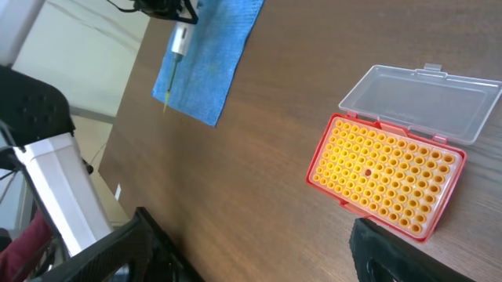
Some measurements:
Input: how far forward along the approach axis is the orange tip box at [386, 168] relative to the finger tips
(in m) Round it. Return JSON.
Output: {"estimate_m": 0.13}
Input: How far to the left or right of where the gripper is pointing is the orange tip box (m)? Round it. Return JSON. Use signs: + is right.
Output: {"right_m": 0.13}
